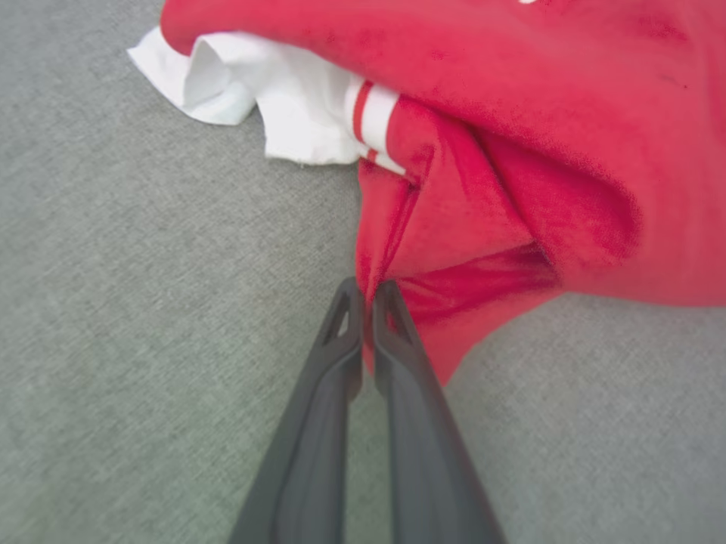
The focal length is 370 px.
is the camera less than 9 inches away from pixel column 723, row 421 Yes
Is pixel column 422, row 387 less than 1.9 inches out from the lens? No
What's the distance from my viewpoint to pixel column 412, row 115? 4.0 inches
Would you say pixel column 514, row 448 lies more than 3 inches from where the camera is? Yes
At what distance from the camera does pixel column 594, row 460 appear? 4.7 inches
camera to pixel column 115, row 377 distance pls 4.6 inches
